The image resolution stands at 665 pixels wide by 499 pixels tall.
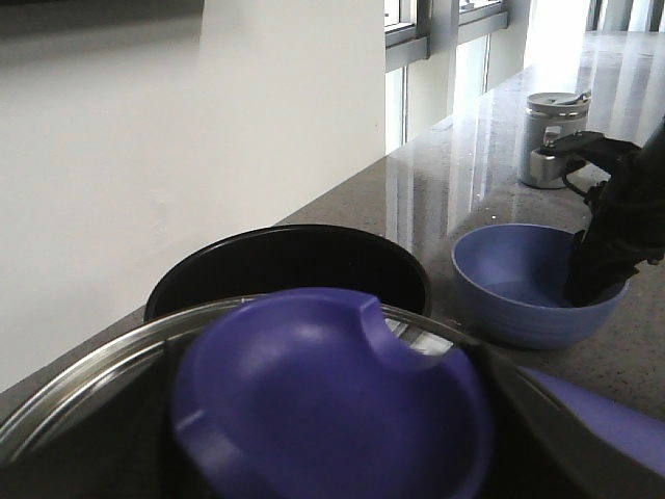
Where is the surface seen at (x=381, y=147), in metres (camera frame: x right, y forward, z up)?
(0.087, 0.909, 0.145)

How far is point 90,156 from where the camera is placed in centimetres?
45.8

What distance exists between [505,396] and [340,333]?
0.033m

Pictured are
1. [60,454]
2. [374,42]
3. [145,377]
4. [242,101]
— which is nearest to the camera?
[60,454]

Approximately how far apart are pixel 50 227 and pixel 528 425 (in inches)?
18.01

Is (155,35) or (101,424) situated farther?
(155,35)

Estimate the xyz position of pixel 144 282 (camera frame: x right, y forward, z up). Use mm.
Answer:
(-197, 539, -56)

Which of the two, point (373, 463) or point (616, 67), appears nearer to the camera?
point (373, 463)

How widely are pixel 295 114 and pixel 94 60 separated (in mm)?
289

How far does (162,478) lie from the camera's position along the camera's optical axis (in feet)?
0.249

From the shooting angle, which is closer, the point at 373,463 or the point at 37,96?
the point at 373,463

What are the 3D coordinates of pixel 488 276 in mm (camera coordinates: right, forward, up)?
(158, 520, -48)

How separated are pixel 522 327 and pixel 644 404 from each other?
10.4 cm

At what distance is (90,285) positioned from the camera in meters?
0.488

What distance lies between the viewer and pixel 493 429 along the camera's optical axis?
8.4 cm

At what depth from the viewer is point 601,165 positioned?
43.1cm

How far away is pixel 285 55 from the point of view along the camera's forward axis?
64.4 cm

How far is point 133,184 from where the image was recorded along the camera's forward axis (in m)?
0.500

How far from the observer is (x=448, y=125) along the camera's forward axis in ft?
3.488

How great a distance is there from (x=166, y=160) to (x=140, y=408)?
0.482 metres

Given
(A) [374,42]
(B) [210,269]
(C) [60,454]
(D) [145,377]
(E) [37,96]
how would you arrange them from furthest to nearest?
1. (A) [374,42]
2. (E) [37,96]
3. (B) [210,269]
4. (D) [145,377]
5. (C) [60,454]

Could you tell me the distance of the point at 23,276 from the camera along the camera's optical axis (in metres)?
0.433

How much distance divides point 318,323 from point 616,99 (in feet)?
4.223
